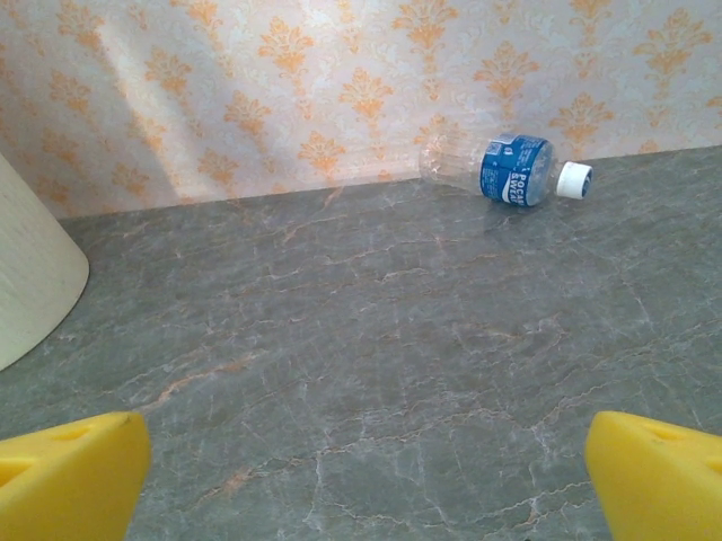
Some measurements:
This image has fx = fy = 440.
Input: Horizontally in the frame, is the white cap at (575,177) to the right or left of the hand?
Output: right
Input: in the photo, which way should the gripper shift sideways to get out of the way of the bottle at (512,168)?
Output: left
